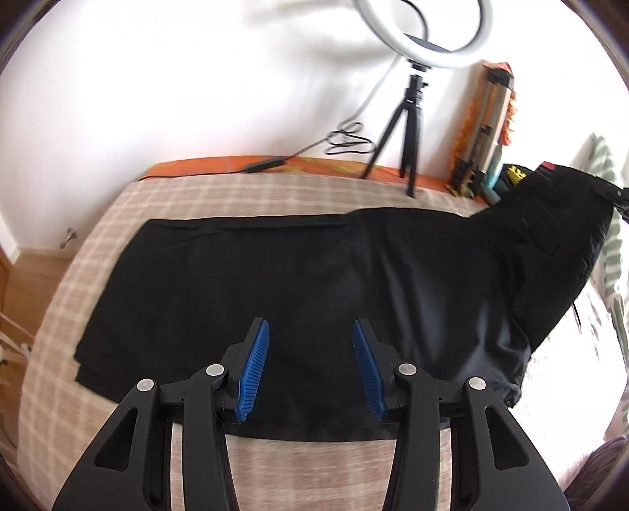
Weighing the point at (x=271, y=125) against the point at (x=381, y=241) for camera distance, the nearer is the point at (x=381, y=241).
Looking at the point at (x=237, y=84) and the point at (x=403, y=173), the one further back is the point at (x=403, y=173).
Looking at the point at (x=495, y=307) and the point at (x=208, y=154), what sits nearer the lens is the point at (x=495, y=307).
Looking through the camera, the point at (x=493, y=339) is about 0.18 meters away.
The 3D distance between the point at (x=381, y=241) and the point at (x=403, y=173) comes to 0.24 meters.
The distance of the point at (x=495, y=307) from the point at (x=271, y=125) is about 0.45 meters.
